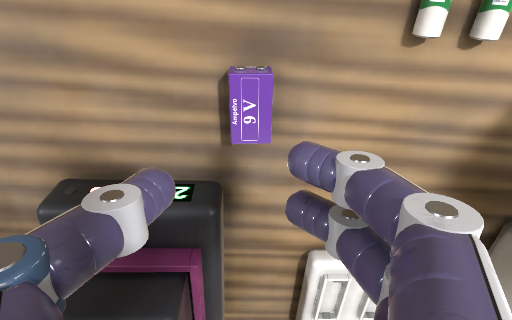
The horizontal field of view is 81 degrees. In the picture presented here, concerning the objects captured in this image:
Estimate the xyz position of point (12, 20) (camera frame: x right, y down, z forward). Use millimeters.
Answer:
(-136, -78, 168)

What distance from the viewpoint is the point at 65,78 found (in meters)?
0.186

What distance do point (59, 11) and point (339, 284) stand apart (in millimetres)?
286

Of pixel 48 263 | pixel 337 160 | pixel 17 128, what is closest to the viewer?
pixel 48 263

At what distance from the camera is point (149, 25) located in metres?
0.172

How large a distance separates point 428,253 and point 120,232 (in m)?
0.084

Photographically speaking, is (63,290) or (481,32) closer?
(63,290)

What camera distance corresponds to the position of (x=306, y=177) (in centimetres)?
11.5

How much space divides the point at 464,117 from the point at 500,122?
0.092 feet

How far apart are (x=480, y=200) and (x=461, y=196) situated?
1.9cm

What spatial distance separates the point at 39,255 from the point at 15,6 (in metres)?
0.161

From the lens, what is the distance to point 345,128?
0.211m

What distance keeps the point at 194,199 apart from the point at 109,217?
0.365 ft

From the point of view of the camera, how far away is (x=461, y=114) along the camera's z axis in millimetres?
209

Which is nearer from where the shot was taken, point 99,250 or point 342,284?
point 99,250

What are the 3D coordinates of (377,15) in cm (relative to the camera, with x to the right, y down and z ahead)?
(7.0, -8.3, 17.4)

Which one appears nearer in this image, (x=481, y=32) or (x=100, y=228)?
(x=100, y=228)

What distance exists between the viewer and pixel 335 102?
20.1 centimetres

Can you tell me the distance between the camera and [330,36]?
17.9cm

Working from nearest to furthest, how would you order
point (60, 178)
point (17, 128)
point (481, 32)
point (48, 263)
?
point (48, 263) → point (481, 32) → point (17, 128) → point (60, 178)

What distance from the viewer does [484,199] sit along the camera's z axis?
25.1 centimetres

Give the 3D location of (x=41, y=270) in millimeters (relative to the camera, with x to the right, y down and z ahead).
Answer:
(-52, 27, 72)

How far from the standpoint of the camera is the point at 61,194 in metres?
0.201
